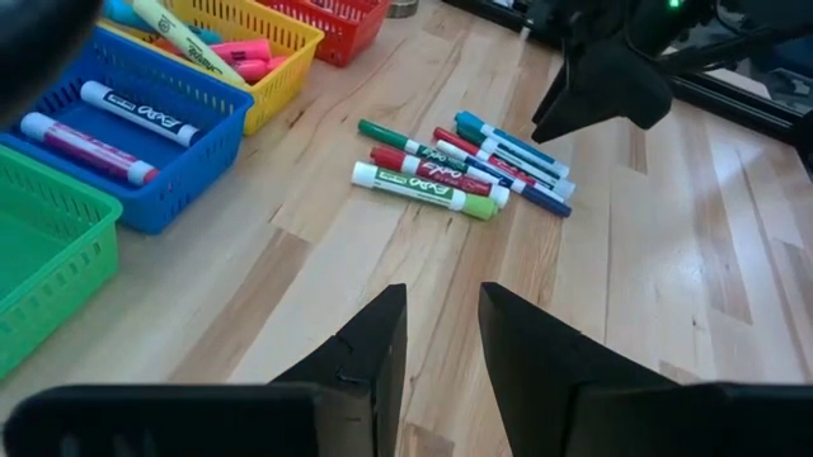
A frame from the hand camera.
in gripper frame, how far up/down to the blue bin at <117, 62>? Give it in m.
0.07 m up.

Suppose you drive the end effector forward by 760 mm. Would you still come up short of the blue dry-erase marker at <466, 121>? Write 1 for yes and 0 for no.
0

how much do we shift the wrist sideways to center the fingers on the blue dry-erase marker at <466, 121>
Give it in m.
0.04 m to the right.

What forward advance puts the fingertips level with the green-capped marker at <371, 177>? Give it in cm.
23 cm.

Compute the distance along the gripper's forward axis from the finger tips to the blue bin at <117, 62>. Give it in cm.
23 cm.

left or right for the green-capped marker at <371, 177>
Left.

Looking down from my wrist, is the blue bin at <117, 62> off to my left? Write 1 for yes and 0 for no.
1

